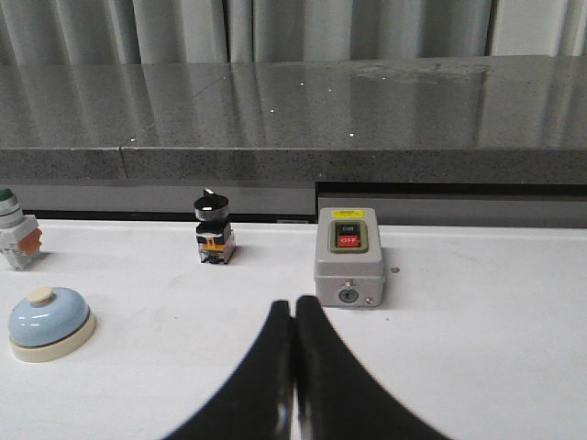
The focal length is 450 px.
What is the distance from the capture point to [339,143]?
0.503 meters

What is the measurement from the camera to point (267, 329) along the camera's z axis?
0.309 ft

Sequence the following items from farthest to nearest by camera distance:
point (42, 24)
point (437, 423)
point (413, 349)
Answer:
1. point (42, 24)
2. point (413, 349)
3. point (437, 423)

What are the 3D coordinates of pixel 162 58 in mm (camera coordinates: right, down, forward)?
(-314, -372, 1117)

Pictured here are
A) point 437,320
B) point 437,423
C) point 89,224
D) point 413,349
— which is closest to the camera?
point 437,423

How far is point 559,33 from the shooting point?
3.164ft

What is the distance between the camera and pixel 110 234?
533 mm

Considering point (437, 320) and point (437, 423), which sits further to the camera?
point (437, 320)

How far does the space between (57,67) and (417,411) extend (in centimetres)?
110.5

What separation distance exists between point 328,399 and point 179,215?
513 mm

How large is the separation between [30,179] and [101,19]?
0.713 meters

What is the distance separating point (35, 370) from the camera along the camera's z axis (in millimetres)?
347

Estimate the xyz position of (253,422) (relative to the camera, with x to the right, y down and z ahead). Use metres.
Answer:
(-0.005, 0.030, 0.064)

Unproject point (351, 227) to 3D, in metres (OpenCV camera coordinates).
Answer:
(0.057, 0.017, 0.418)

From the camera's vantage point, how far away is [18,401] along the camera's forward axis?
0.321 m

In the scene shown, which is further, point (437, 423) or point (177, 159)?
point (177, 159)

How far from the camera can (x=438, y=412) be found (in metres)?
0.299

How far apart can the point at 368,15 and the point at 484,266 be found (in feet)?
2.614

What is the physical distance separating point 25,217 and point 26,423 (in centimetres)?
23.5

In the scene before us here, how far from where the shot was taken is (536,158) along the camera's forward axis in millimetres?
459

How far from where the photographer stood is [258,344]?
0.290ft

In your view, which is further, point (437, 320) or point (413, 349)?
point (437, 320)

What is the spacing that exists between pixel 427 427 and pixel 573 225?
528mm
